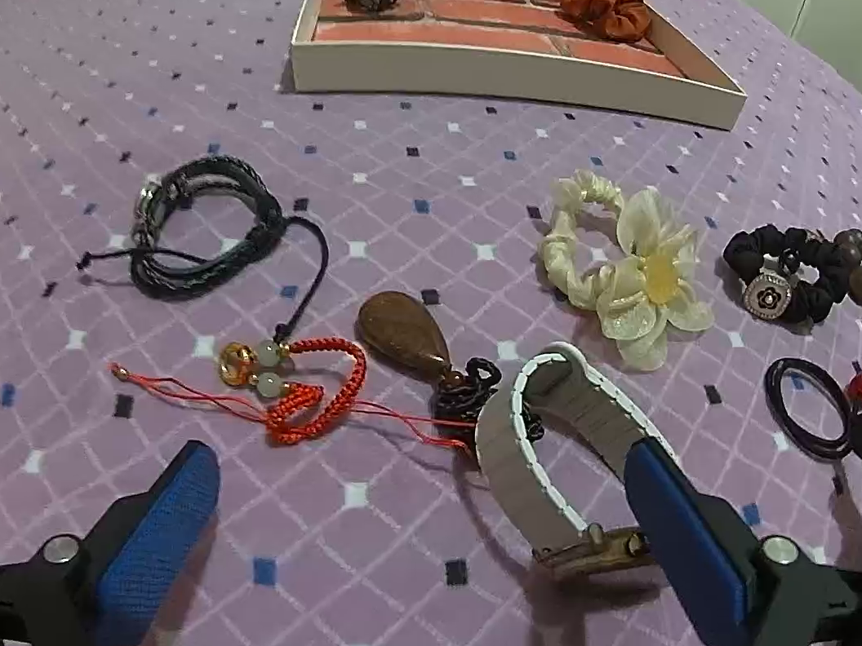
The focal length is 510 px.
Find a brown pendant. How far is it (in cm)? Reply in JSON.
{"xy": [393, 325], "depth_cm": 16.8}
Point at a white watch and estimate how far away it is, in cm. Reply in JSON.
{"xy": [557, 383], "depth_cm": 14.7}
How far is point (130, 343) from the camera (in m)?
0.158
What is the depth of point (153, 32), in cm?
34.8
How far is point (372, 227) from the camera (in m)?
0.211
